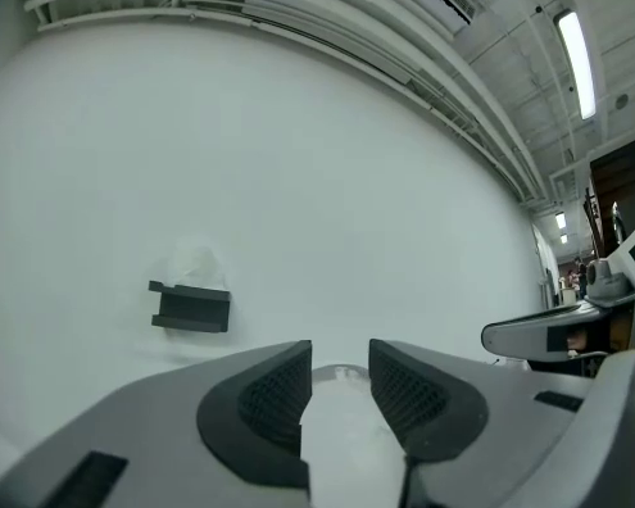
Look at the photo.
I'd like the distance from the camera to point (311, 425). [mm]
434 millimeters
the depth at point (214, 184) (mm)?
522 millimeters
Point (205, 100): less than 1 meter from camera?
yes
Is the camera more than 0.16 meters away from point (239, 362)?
no
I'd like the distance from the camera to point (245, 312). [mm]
475 millimeters
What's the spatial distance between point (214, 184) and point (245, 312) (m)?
0.371 meters
